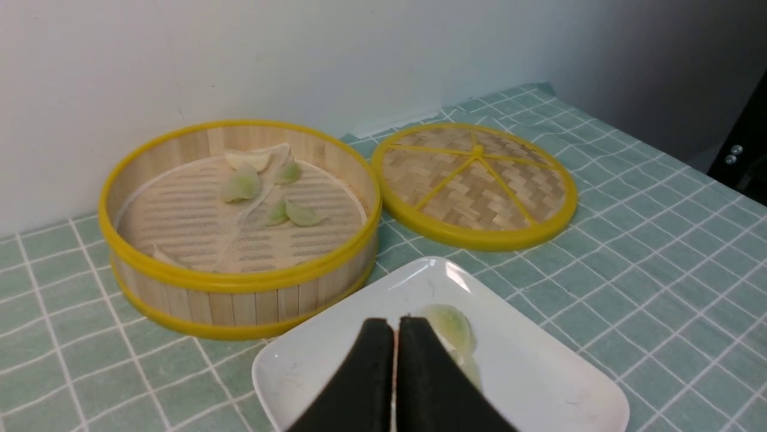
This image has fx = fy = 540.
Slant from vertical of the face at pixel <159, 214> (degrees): 89
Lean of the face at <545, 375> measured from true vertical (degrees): 84
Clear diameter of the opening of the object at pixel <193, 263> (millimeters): 255
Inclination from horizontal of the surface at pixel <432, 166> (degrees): 11
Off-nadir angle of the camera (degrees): 52
